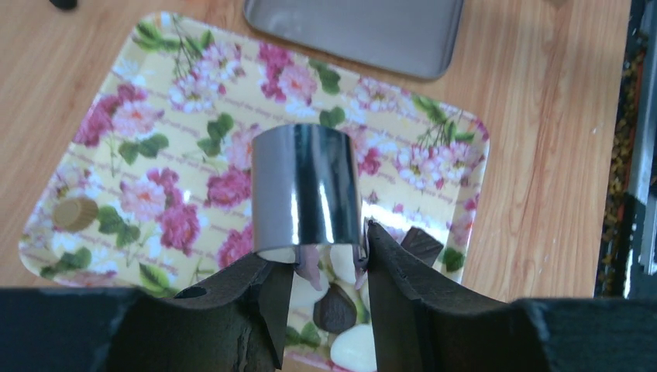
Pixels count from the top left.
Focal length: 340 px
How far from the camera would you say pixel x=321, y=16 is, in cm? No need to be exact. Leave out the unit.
29
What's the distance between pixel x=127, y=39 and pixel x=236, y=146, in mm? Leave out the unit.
134
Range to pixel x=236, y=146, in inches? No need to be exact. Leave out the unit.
10
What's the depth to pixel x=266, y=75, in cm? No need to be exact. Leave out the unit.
28
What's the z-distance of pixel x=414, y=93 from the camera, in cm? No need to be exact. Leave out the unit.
29
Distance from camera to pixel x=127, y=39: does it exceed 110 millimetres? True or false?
True
